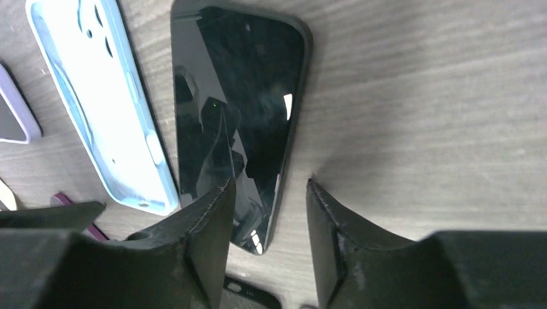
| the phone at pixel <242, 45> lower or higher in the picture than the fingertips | Higher |
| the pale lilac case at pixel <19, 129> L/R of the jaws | Left |
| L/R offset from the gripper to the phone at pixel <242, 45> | 1.2 cm left |
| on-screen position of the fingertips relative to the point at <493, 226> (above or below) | Above |
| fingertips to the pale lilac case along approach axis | 9.3 cm |
